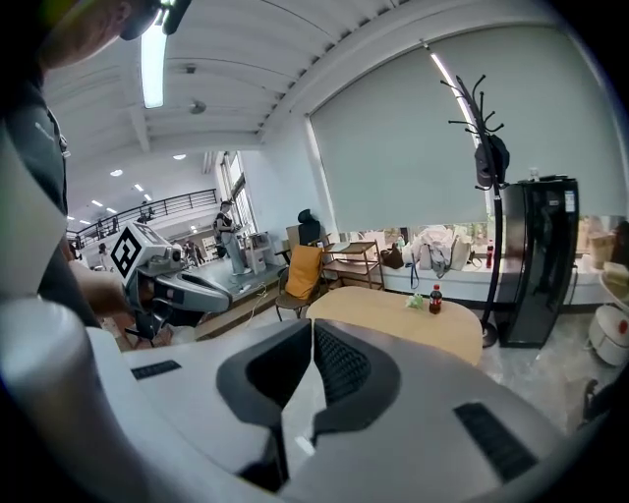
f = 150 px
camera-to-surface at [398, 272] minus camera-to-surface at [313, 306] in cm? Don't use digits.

thirty-eight centimetres

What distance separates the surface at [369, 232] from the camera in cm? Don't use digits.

one hundred ninety-six centimetres

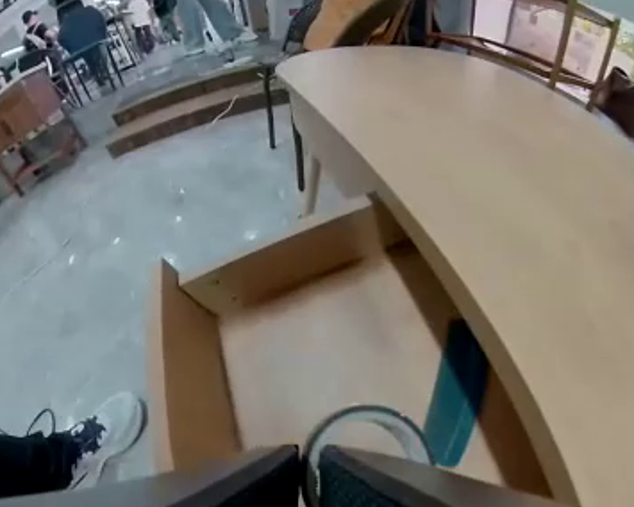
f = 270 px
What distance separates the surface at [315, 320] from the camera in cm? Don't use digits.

twenty-four centimetres

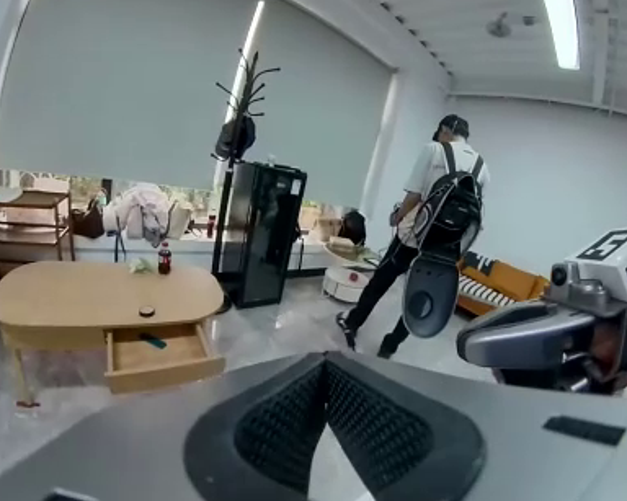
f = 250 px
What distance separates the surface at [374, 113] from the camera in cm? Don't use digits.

two hundred forty-seven centimetres

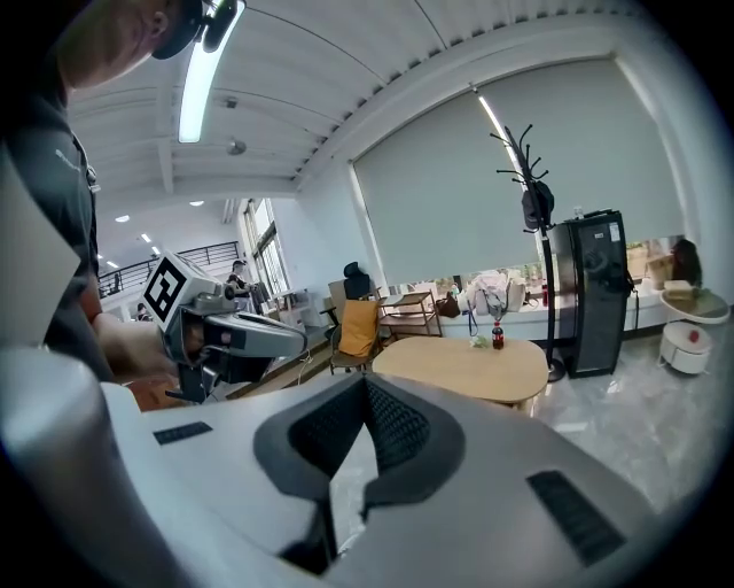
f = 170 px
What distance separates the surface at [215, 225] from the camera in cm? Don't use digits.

four hundred eighty-four centimetres

